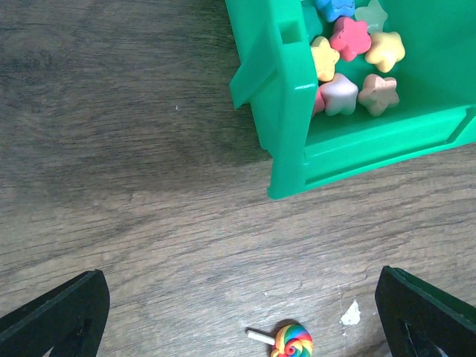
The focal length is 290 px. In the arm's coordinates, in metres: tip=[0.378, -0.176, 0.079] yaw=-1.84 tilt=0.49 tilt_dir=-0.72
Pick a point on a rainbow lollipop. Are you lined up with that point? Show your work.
Rainbow lollipop: pixel (293, 341)
Spot straight below the gripper: (214, 244)
Gap right in the picture ≈ 0.044 m
Gap up in the picture ≈ -0.057 m
Picture right, in the arm's axes = (cos(yaw), sin(yaw)) = (cos(-1.84), sin(-1.84)) = (-0.266, -0.964)
Picture up, in the arm's axes = (-sin(yaw), cos(yaw)) = (0.964, -0.266)
Move = gap right × picture right + gap up × picture up = 0.044 × (-0.266, -0.964) + (-0.057) × (0.964, -0.266) = (-0.067, -0.027) m
New position = tip + move = (0.378, -0.176) + (-0.067, -0.027) = (0.311, -0.203) m
Distance to move = √((-0.067)² + (-0.027)²) = 0.072 m
Lined up (within 0.02 m)? 0.072 ≥ 0.02, so no
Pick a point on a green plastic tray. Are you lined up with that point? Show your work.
Green plastic tray: pixel (321, 150)
Spot straight below the gripper: (214, 244)
Gap right in the picture ≈ 0.042 m
Gap up in the picture ≈ 0.049 m
Picture right, in the arm's axes = (cos(yaw), sin(yaw)) = (cos(-1.84), sin(-1.84)) = (-0.266, -0.964)
Picture up, in the arm's axes = (-sin(yaw), cos(yaw)) = (0.964, -0.266)
Move = gap right × picture right + gap up × picture up = 0.042 × (-0.266, -0.964) + 0.049 × (0.964, -0.266) = (0.036, -0.054) m
New position = tip + move = (0.378, -0.176) + (0.036, -0.054) = (0.414, -0.230) m
Distance to move = √(0.036² + (-0.054)²) = 0.065 m
Lined up (within 0.02 m)? 0.065 ≥ 0.02, so no
